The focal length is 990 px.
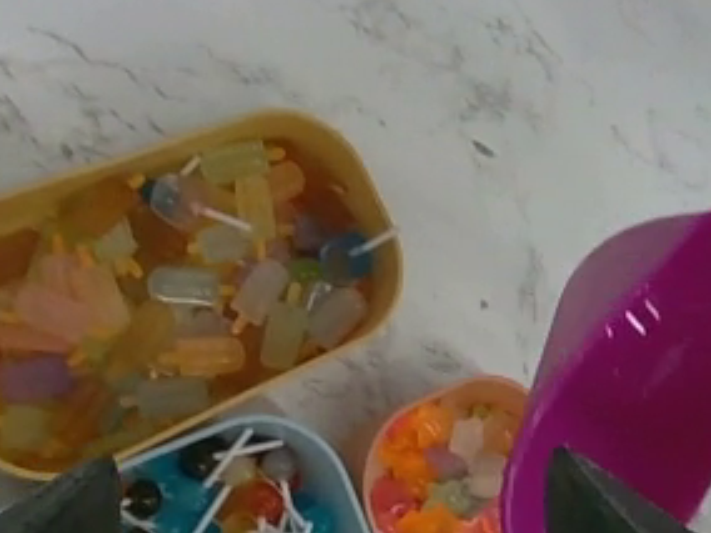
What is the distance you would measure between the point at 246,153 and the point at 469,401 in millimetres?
146

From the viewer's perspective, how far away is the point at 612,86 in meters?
0.556

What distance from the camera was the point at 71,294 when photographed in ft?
1.212

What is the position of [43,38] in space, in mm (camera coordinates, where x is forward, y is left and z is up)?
(411, 129, 93)

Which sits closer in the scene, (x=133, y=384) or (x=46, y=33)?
(x=133, y=384)

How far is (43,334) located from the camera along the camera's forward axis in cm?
36.3

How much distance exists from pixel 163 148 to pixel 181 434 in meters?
0.109

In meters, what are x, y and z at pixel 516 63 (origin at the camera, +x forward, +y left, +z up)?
(0.528, -0.085, 0.105)

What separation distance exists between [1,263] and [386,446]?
173 mm

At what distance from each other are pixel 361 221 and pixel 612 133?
0.637ft

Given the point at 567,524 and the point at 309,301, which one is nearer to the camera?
the point at 567,524

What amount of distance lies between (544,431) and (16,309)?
8.46 inches

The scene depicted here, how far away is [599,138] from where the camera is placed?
21.32 inches

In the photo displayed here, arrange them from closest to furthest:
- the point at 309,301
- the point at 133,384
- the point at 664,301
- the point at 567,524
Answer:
the point at 567,524
the point at 664,301
the point at 133,384
the point at 309,301

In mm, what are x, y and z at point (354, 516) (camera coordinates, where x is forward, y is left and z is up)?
(371, 1, -96)

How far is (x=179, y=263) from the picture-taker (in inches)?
15.46

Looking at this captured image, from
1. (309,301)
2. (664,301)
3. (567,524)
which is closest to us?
(567,524)

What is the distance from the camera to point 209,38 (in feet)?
1.466

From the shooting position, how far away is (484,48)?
52.0 centimetres

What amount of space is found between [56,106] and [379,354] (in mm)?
174

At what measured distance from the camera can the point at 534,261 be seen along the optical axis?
0.498 metres

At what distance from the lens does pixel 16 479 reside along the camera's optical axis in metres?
0.357

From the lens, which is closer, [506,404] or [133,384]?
[133,384]
